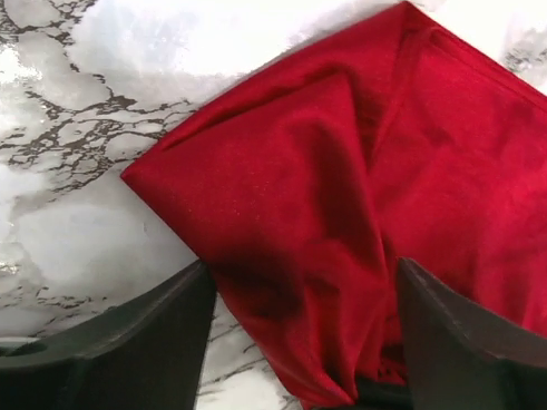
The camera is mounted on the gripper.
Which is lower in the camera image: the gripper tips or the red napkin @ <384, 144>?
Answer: the gripper tips
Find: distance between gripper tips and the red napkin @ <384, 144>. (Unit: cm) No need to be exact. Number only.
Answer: 6
